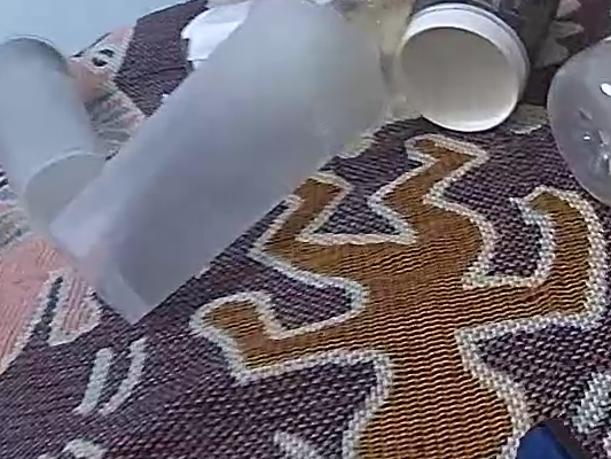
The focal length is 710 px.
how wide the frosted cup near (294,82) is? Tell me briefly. The real-world width of the frosted cup near (294,82) is close to 6.9 centimeters.
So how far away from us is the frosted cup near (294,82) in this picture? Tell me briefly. The frosted cup near (294,82) has a depth from the camera of 30.8 centimeters.
